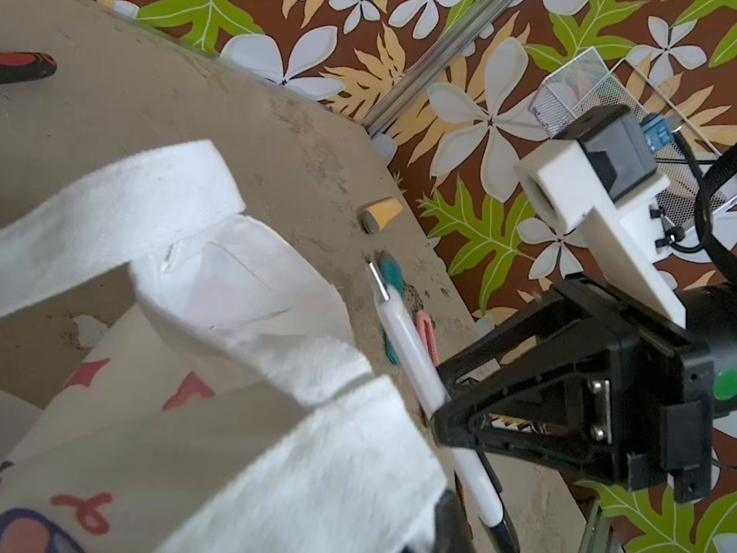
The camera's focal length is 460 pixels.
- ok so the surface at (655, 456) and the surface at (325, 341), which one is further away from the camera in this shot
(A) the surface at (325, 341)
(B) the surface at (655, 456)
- B
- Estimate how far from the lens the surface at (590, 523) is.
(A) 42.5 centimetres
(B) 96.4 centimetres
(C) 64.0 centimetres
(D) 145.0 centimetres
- C
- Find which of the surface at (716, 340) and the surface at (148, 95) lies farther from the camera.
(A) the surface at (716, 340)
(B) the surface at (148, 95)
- B
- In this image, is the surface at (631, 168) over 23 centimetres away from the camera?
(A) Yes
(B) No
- B
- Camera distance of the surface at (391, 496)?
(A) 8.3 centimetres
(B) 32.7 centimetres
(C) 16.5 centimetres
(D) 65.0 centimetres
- A
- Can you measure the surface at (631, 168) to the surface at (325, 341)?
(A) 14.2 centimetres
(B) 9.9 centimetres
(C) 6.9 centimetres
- A
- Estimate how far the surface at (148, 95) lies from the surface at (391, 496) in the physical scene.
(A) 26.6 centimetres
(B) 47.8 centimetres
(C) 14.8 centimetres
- B
